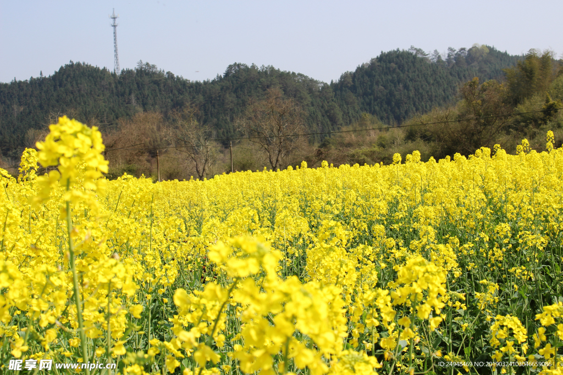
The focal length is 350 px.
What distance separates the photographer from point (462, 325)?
294 cm

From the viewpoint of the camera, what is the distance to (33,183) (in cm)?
475

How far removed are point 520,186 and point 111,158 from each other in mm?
36187

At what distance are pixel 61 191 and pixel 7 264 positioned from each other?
357 cm

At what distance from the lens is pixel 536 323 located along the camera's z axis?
3.28 meters

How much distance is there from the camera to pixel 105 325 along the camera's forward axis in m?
1.65

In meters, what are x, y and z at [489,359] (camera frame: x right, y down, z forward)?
(1.74, 1.44, 2.92)

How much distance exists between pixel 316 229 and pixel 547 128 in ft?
77.7

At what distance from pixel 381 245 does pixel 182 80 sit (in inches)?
2542

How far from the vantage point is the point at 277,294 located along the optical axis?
945mm

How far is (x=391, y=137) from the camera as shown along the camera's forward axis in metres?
32.5

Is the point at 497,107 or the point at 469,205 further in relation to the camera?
the point at 497,107

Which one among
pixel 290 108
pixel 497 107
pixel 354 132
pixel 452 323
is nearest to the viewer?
pixel 452 323

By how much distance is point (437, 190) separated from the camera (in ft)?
18.1

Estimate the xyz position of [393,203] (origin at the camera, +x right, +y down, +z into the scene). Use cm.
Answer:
(215, 30, 664)

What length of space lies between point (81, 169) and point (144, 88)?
211 feet

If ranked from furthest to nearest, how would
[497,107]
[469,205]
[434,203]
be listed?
[497,107] → [434,203] → [469,205]

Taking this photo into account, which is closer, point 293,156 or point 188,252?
point 188,252

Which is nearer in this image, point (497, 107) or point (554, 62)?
point (497, 107)

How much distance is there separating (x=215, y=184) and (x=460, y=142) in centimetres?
2042

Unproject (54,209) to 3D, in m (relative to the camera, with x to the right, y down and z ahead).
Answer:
(-3.07, 0.30, 4.70)

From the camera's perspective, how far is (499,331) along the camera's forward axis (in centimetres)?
218

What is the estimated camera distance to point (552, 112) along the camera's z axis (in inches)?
953
